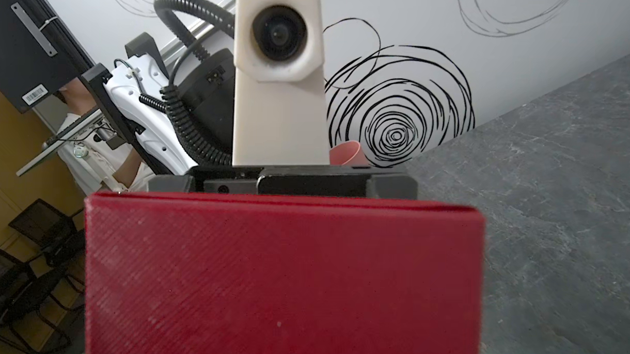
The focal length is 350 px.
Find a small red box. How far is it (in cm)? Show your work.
Location: (282, 321)
Edge pixels: (87, 351), (477, 353)
Span in pixels = sqrt((477 - 87)**2 + (353 - 351)**2) = 390 px
Actual span ~ 7.6 cm
Distance from the camera = focal length * actual span / span in pixels = 350 * 7.6 / 390 = 6.8 cm
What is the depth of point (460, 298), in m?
0.07
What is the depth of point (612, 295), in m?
0.32
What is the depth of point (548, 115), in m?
0.54
